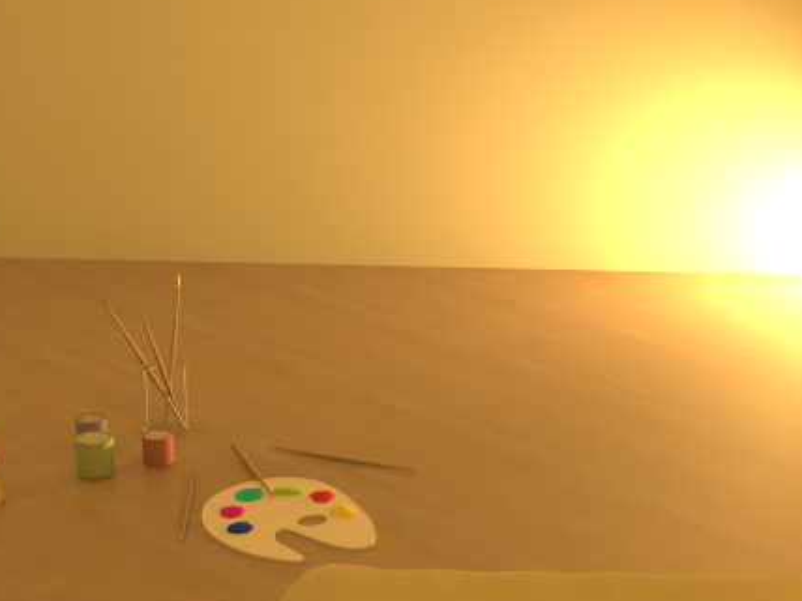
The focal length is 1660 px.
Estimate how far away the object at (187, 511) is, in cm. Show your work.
Opposite edges: (195, 472), (181, 542)
Physical span ~ 13.6 cm
Apparent span = sqrt((195 - 181)**2 + (542 - 472)**2) = 71 px
Depth = focal length * physical span / apparent span = 1660 * 13.6 / 71 = 318.0 cm
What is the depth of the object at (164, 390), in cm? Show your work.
Opposite edges: (144, 360), (145, 430)
Physical span ~ 14.7 cm
Apparent span = sqrt((145 - 144)**2 + (430 - 360)**2) = 70 px
Depth = focal length * physical span / apparent span = 1660 * 14.7 / 70 = 348.6 cm
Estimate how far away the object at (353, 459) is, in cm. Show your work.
Opposite edges: (275, 448), (414, 470)
Physical span ~ 28.6 cm
Apparent span = sqrt((414 - 275)**2 + (470 - 448)**2) = 141 px
Depth = focal length * physical span / apparent span = 1660 * 28.6 / 141 = 336.7 cm
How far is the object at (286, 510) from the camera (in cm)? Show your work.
Opposite edges: (202, 519), (371, 519)
Physical span ~ 31.4 cm
Apparent span = 371 - 202 = 169 px
Depth = focal length * physical span / apparent span = 1660 * 31.4 / 169 = 308.4 cm
